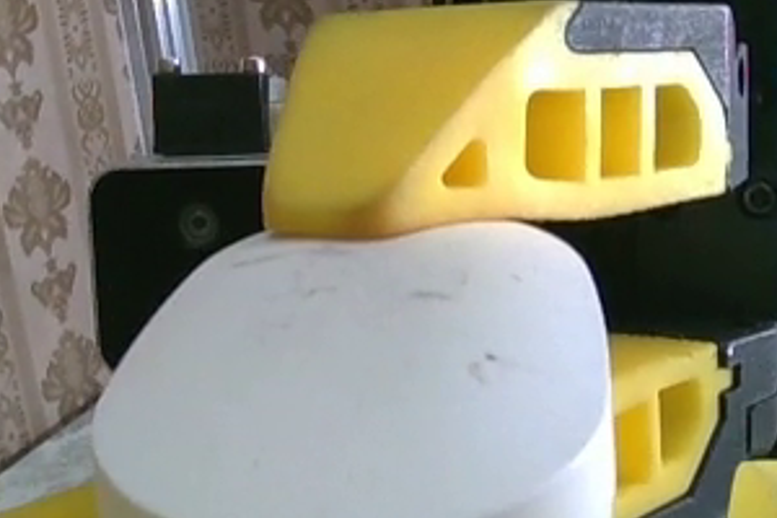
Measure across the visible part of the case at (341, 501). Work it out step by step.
Physical span ≈ 3.4 cm
Opposite edges: (99, 511), (611, 491)
Span in pixels = √((611 - 99)² + (511 - 491)²) = 512 px
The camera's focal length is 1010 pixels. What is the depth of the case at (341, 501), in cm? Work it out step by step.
Distance = focal length · physical span / span in pixels = 1010 · 3.4 / 512 = 6.7 cm
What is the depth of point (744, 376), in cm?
14.1
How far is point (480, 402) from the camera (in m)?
0.07
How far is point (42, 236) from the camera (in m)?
0.75
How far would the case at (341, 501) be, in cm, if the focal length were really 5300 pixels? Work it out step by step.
Distance = focal length · physical span / span in pixels = 5300 · 3.4 / 512 = 35.2 cm
